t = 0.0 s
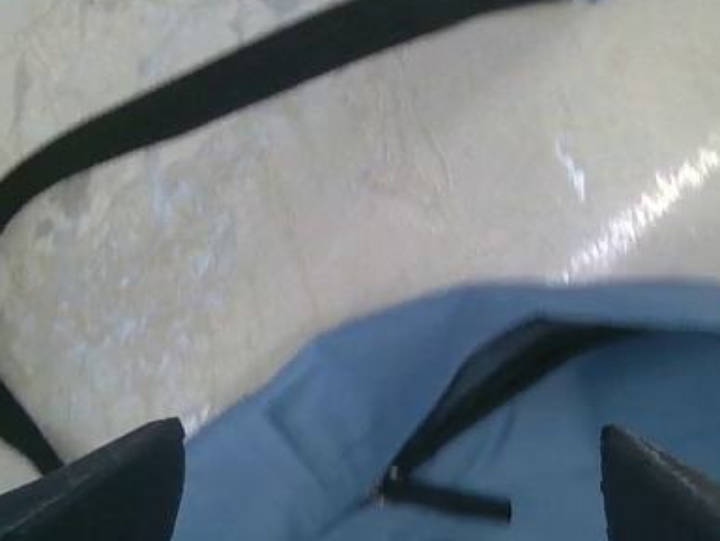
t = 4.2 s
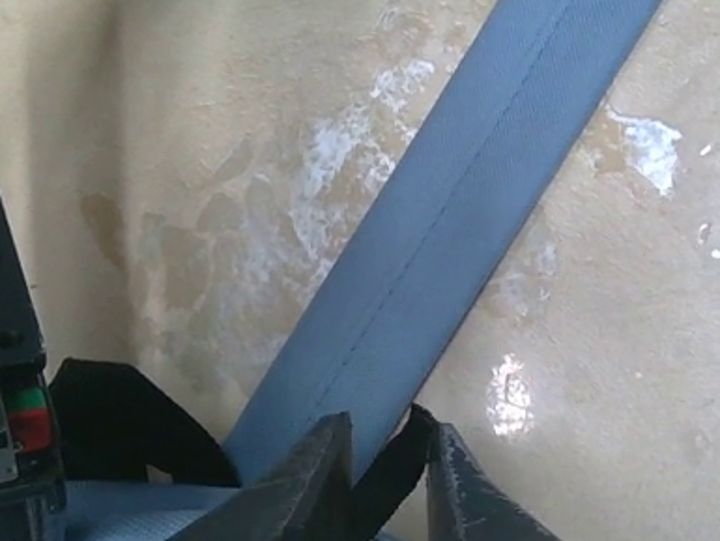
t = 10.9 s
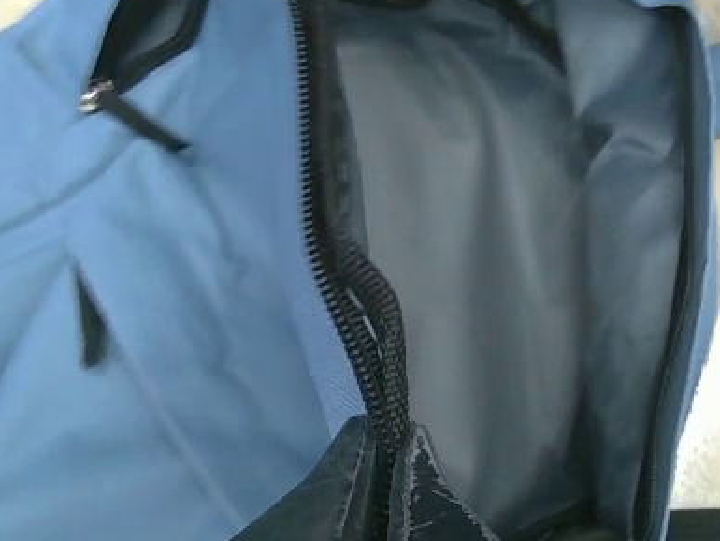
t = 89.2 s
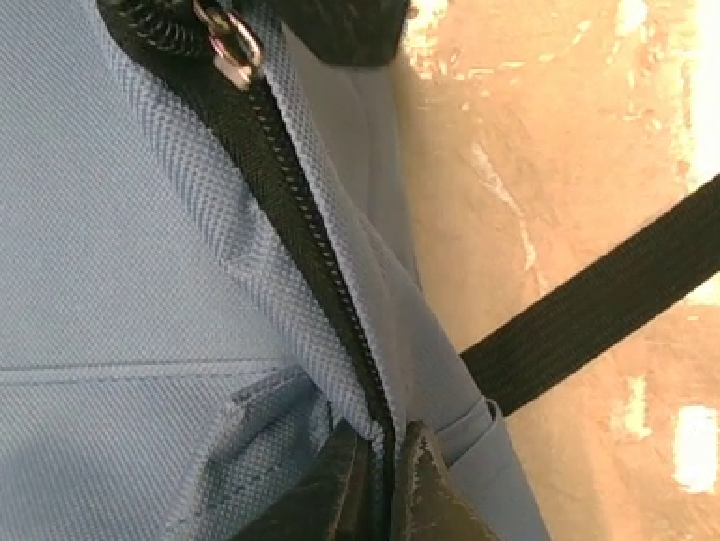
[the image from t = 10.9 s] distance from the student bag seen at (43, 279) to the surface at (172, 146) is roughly 3 inches
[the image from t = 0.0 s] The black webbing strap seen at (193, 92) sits 13 inches from the camera.
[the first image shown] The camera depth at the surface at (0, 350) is 12 inches.
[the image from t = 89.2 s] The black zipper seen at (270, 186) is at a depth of 5 inches.
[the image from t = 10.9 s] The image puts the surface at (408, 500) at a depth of 4 inches.
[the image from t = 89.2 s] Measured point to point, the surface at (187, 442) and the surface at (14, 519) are 2 inches apart.
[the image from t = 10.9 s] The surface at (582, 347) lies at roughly 11 inches from the camera.
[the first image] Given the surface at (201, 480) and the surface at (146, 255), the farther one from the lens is the surface at (146, 255).
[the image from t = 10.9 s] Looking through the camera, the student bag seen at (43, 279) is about 13 inches away.
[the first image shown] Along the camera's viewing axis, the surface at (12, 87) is 13 inches out.
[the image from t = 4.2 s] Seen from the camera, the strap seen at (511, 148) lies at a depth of 9 inches.
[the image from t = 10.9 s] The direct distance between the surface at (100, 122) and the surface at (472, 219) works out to 7 inches.
